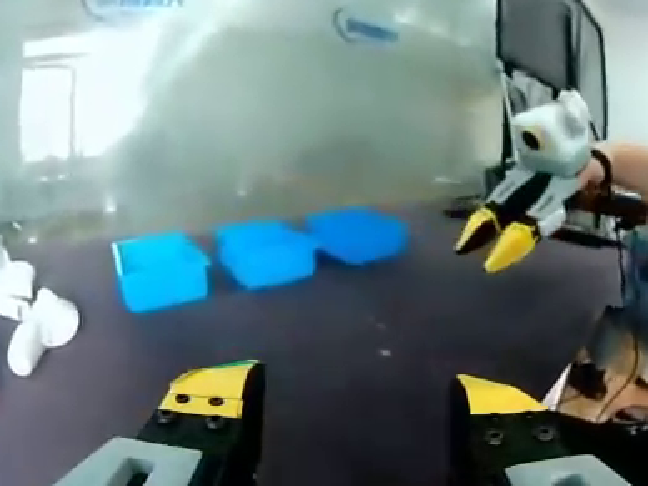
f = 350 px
depth check: pixel column 385, row 105 vs pixel column 497, row 148, which is farther
Answer in a sentence. Of pixel column 385, row 105 and pixel column 497, row 148, the camera is farther from pixel column 497, row 148.
Along the viewing direction, how far away is pixel column 385, row 130? Answer in a sentence. The range from the camera to pixel column 385, row 130 is 100.7 centimeters.
Tell me the distance from the viewpoint to pixel column 595, row 40. Tell me briefly. Pixel column 595, row 40 is at a depth of 212.3 centimeters.
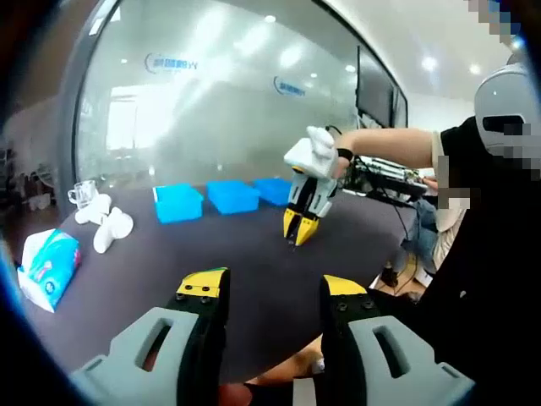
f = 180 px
depth check: pixel column 367, row 213 vs pixel column 338, row 79, which is farther
Answer in a sentence. Of pixel column 367, row 213 and pixel column 338, row 79, the camera is farther from pixel column 338, row 79.
Along the viewing direction, how far away is pixel column 257, row 123? Answer in a sentence. The range from the camera to pixel column 257, row 123 is 82.5 centimeters.
Tell me the distance from the viewpoint to pixel column 355, row 152. Tell me briefly. Pixel column 355, row 152 is at a depth of 31.6 centimeters.
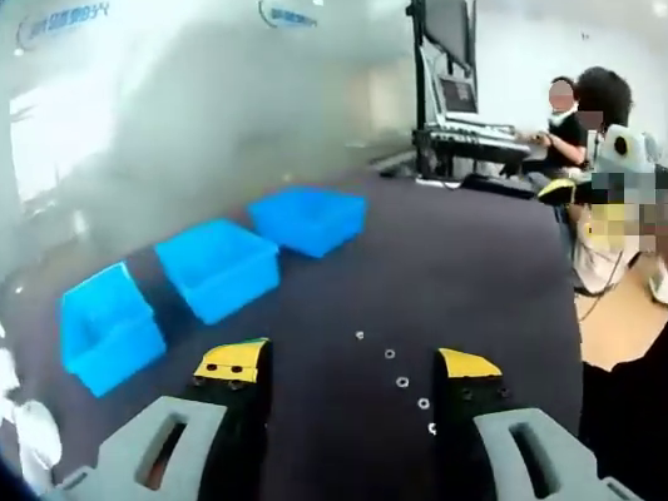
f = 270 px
depth check: the monitor at column 446, row 18 vs pixel column 173, row 59, which is farther
Answer in a sentence. Of the monitor at column 446, row 18 and pixel column 173, row 59, the camera is farther from the monitor at column 446, row 18.
Along the viewing direction, how far away is pixel column 288, row 317? Answer in a sentence. The range from the camera to pixel column 288, row 317 is 27.9 centimeters.
Tell me the distance from the viewpoint to pixel column 189, row 140. Tell me briefly. Pixel column 189, row 140 is at a depth of 49.1 centimeters.
